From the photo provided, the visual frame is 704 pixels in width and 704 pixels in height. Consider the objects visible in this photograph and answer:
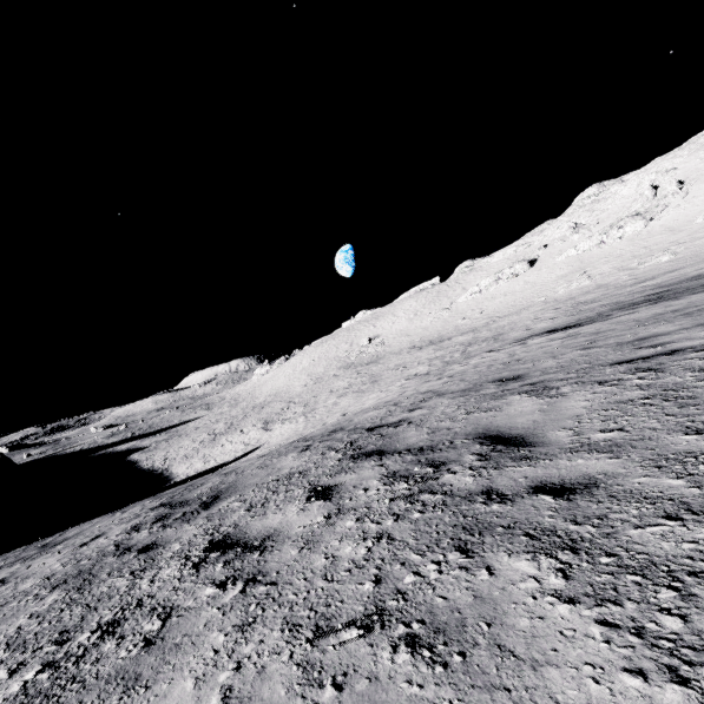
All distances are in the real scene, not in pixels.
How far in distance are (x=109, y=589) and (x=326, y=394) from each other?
41.5 m

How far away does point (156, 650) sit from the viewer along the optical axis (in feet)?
6.62

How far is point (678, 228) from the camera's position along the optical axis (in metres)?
39.5

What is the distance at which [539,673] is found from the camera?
1.23 metres

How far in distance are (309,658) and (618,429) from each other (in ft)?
9.60

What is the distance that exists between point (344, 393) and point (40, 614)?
36.9m

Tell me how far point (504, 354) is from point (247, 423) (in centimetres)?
3893

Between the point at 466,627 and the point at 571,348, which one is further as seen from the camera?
the point at 571,348

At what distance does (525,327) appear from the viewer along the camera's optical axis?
100 feet

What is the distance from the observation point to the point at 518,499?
2.47 meters

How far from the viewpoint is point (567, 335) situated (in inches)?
541

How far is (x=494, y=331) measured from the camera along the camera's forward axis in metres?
37.3

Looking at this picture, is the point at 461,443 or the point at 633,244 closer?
the point at 461,443

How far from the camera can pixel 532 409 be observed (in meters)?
4.58

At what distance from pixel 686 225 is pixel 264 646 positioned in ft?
173

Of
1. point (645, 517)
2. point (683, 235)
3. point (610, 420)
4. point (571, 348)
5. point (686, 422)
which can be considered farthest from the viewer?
point (683, 235)

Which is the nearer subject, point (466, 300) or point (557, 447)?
point (557, 447)

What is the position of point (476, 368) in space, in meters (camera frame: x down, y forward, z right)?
(0.59, 13.07, 4.32)

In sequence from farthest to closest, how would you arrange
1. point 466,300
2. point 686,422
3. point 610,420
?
1. point 466,300
2. point 610,420
3. point 686,422

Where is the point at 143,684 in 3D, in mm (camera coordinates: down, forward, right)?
(1578, 1765, -989)

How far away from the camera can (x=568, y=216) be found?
64561 millimetres

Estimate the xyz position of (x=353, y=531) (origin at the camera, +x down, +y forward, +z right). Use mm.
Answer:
(1318, 2749, 7)

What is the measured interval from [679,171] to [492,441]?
67.6 meters
